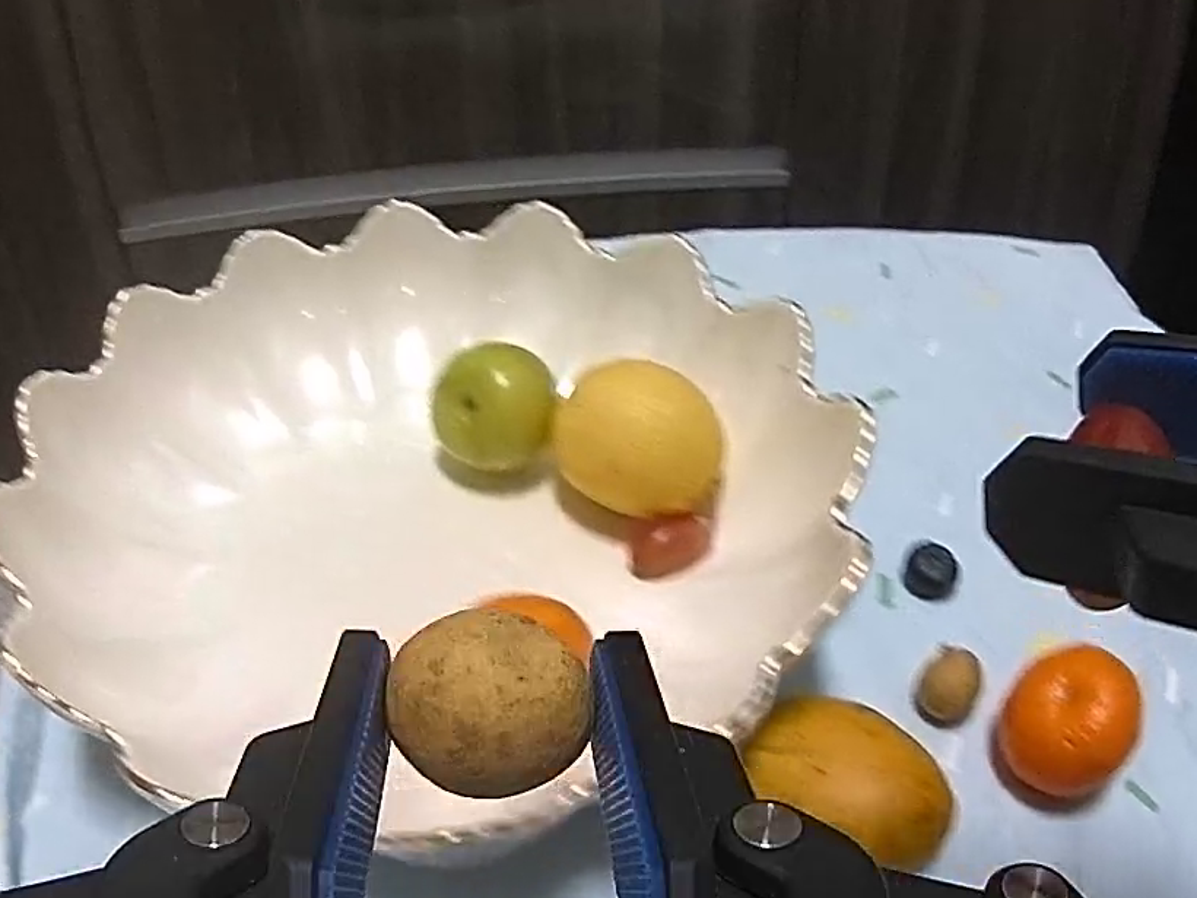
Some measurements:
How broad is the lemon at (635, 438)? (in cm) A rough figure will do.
6 centimetres
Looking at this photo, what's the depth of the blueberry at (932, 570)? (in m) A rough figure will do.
0.29 metres
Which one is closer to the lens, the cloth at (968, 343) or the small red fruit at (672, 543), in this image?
the small red fruit
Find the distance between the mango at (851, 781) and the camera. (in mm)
207 millimetres
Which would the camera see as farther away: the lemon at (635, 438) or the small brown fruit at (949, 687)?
the lemon
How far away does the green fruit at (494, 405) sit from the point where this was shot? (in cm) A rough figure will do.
32 centimetres
